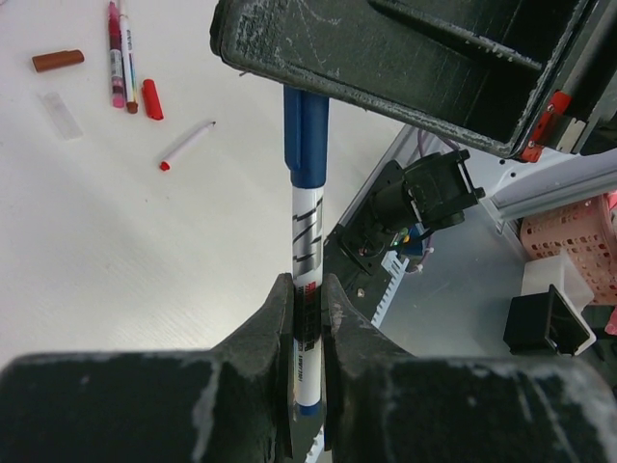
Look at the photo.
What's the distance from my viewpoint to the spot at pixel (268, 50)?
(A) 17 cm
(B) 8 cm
(B)
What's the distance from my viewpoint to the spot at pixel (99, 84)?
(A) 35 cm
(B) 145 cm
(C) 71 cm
(A)
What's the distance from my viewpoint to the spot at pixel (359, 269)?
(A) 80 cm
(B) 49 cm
(B)
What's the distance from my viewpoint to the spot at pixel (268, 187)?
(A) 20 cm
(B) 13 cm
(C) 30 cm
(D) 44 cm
(D)
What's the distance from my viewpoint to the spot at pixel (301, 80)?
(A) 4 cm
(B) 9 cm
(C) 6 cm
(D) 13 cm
(B)
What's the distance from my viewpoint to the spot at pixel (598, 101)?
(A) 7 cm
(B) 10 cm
(B)
